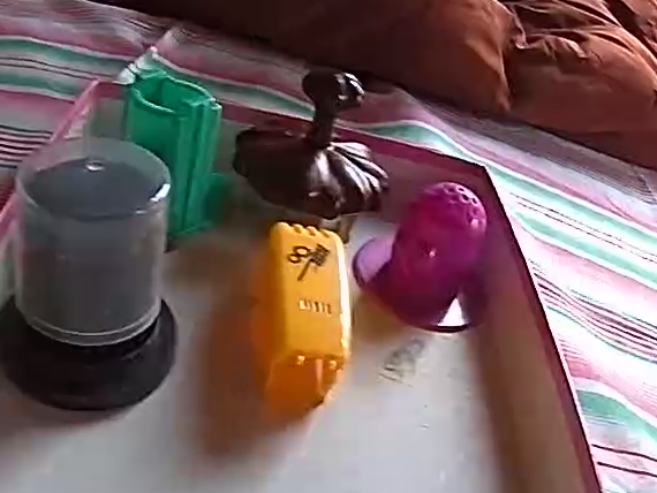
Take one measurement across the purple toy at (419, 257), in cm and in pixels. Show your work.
Physical span ≈ 5.6 cm
Edge pixels: (402, 321), (441, 180)
Span in the image = √((441 - 402)² + (321 - 180)²) = 146 px
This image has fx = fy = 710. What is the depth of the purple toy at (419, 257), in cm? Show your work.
Distance = focal length × physical span / span in the image = 710 × 5.6 / 146 = 27.2 cm
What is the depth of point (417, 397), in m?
0.236
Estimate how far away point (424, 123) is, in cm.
39.3
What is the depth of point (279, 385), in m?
0.217
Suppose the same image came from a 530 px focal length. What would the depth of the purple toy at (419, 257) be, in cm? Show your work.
Distance = focal length × physical span / span in the image = 530 × 5.6 / 146 = 20.3 cm
